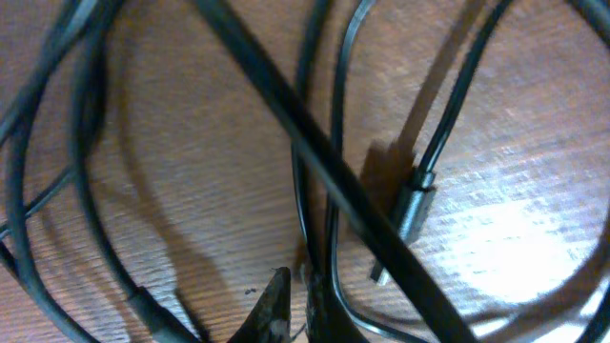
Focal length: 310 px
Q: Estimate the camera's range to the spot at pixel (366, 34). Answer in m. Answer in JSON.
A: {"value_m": 0.082}
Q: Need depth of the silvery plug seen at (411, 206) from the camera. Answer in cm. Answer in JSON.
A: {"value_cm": 8.6}
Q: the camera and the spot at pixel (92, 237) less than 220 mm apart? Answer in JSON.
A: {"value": true}
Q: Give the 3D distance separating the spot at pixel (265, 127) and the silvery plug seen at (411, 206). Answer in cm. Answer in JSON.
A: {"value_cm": 4.7}
